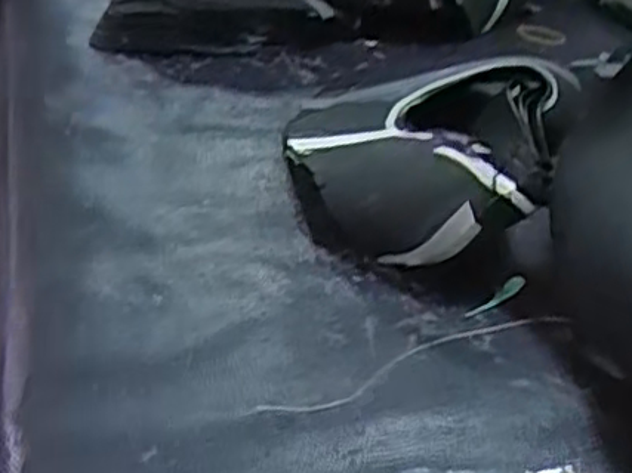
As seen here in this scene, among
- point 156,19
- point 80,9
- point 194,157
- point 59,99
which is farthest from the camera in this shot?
point 80,9

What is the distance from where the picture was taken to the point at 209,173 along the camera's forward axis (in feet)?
1.600

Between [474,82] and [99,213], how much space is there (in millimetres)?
266

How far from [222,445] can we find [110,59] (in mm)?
401

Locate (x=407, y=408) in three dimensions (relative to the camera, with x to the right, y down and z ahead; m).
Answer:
(0.035, 0.066, 0.335)

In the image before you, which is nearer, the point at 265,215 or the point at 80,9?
the point at 265,215

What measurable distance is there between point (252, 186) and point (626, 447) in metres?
0.236

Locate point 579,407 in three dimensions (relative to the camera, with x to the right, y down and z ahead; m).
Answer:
(0.103, 0.067, 0.346)

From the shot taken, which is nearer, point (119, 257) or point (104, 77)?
point (119, 257)

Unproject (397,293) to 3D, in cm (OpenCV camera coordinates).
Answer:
(3.7, 2.6, 40.4)

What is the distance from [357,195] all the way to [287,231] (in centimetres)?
3.9

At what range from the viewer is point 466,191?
0.385 metres

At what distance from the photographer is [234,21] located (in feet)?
2.232

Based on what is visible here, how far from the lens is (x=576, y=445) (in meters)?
0.331

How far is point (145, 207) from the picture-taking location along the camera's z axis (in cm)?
44.2

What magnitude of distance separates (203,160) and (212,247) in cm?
9.3

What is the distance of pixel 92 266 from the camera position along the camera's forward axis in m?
0.395

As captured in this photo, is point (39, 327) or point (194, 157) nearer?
point (39, 327)

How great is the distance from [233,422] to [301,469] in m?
0.033

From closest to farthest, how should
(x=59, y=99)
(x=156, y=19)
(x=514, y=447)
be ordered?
(x=514, y=447) < (x=59, y=99) < (x=156, y=19)

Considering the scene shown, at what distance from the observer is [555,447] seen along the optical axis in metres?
0.328

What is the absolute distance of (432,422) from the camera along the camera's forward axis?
32.9 cm

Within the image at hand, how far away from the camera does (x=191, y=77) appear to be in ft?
2.024
